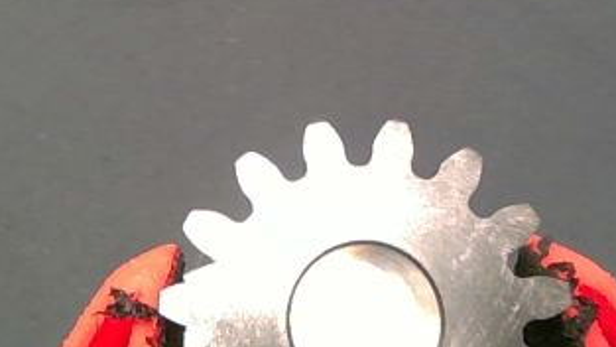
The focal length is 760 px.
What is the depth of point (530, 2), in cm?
24.2
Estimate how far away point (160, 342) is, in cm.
7.7
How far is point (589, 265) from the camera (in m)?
0.082
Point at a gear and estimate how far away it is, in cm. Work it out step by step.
Pixel: (353, 316)
Edge pixels: (188, 340), (523, 331)
Size in the image = sqrt((523 - 188)**2 + (340 - 331)**2) = 335 px
Actual size ~ 3.4 cm
Depth = focal length * actual size / size in the image = 760 * 3.4 / 335 = 7.7 cm
